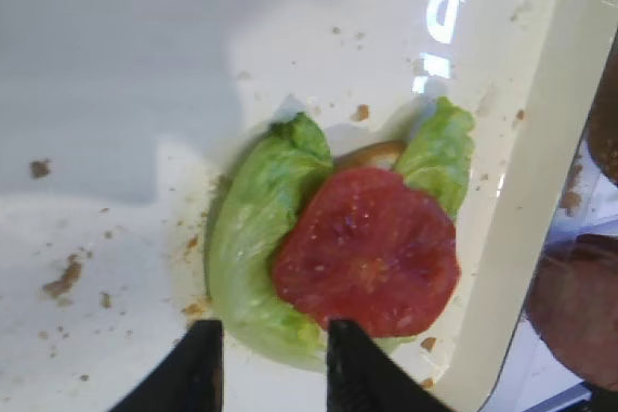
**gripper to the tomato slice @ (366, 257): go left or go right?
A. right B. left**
A

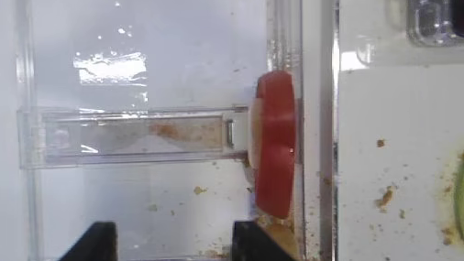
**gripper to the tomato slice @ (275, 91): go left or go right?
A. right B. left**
A

